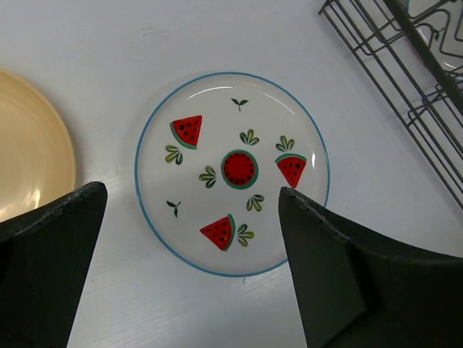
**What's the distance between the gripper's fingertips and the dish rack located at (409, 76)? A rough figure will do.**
About 12in.

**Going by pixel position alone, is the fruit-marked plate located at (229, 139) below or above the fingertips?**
Above.

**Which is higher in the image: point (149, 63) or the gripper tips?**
Point (149, 63).

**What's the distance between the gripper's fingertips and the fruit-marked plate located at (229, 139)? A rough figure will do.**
About 8in.

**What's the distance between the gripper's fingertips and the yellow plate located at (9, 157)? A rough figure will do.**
About 9in.

